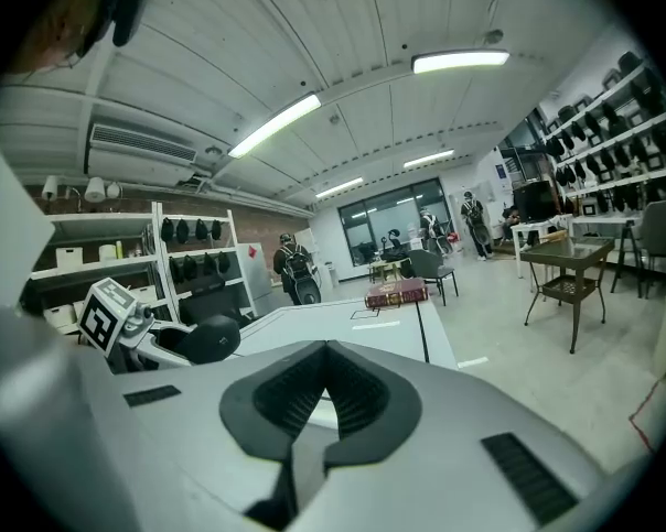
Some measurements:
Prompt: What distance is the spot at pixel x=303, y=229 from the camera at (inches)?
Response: Estimated at 201.6 in.

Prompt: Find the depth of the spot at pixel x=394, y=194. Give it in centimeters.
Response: Depth: 430.5 cm.

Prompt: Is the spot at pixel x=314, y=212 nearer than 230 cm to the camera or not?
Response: No

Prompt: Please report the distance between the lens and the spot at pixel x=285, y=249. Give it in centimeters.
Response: 246.8 cm from the camera.

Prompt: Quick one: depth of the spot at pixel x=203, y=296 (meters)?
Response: That's 1.338 m.

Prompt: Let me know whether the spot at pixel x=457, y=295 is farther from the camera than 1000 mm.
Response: Yes

